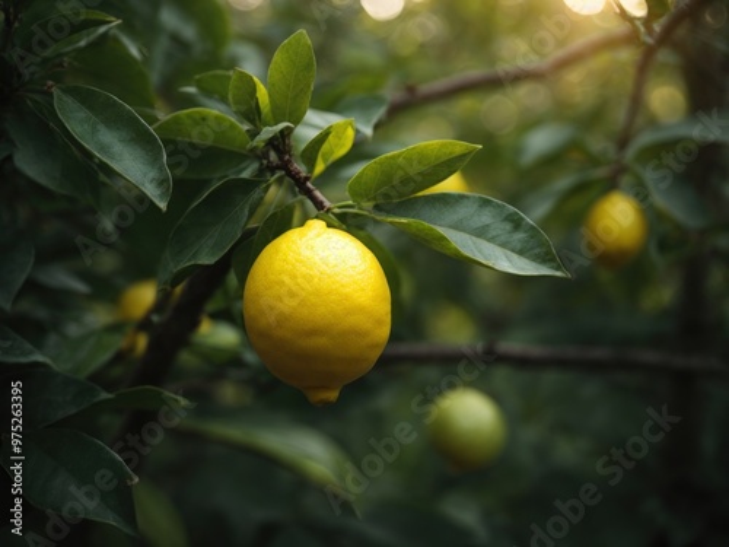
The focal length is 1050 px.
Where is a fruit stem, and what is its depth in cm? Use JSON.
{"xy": [298, 175], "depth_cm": 50.2}
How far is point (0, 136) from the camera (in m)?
0.55
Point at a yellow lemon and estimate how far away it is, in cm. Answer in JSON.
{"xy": [317, 309], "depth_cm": 47.1}
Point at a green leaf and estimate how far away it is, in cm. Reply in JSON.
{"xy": [476, 232], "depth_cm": 48.6}
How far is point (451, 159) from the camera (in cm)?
48.9
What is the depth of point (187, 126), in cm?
50.3
